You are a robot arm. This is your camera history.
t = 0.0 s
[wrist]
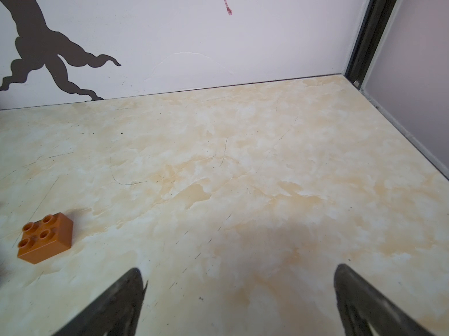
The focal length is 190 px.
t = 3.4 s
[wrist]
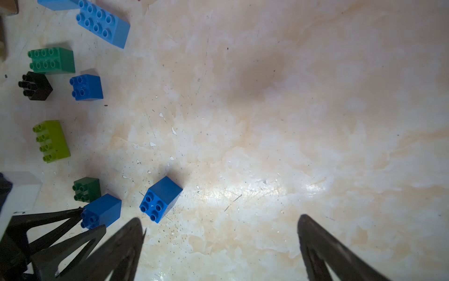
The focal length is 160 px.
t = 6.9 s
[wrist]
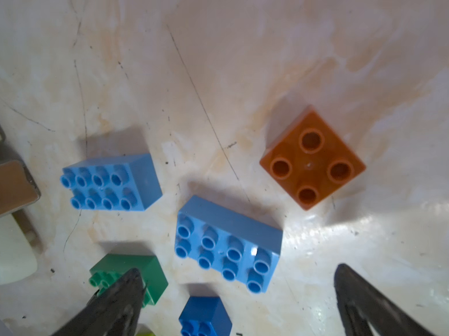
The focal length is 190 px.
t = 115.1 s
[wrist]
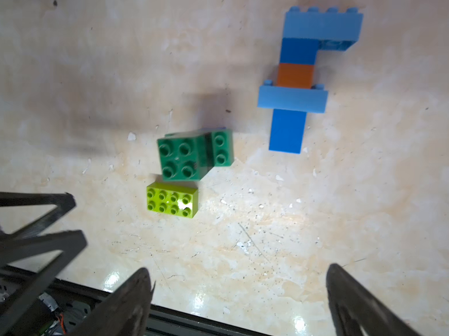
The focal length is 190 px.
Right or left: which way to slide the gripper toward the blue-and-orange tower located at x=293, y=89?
right

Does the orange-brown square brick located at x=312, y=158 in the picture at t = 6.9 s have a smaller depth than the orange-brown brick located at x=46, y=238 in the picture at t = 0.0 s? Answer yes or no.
Yes.

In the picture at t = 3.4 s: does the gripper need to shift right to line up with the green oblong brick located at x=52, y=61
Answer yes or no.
No.

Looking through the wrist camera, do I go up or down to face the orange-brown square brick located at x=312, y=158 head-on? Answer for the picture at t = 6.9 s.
up

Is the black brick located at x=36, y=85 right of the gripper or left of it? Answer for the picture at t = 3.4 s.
left

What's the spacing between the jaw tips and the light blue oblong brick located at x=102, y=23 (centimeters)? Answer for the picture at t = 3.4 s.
26.5

